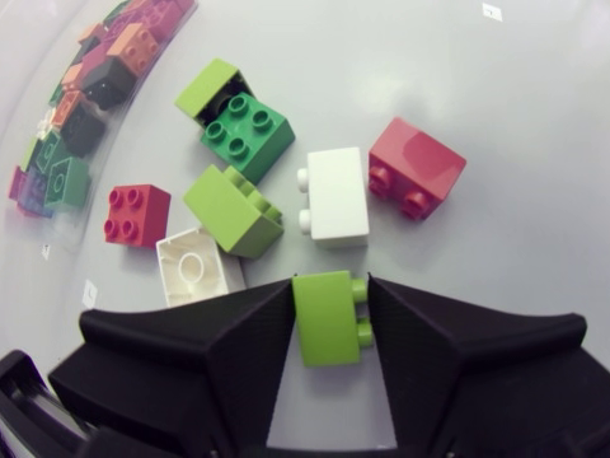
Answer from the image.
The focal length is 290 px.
Please tell me the depth of the lime duplo brick at pixel (328, 333) as seen from the camera.
A: 5.4 cm
B: 8.8 cm
C: 3.3 cm
D: 2.0 cm
B: 8.8 cm
Let me know the depth of pixel (379, 433).
A: 1.0 cm
B: 10.5 cm
C: 4.9 cm
D: 2.3 cm
B: 10.5 cm
Need depth of pixel (406, 213) from the camera.
A: 19.9 cm
B: 11.5 cm
C: 34.3 cm
D: 59.1 cm
B: 11.5 cm
How far is pixel (379, 433) away from the lime duplo brick at pixel (328, 333)?
A: 21.0 cm
B: 12.0 cm
C: 6.8 cm
C: 6.8 cm
Judging from the image, how far is pixel (343, 59) from pixel (117, 93)?
A: 15.4 cm
B: 7.3 cm
A: 15.4 cm
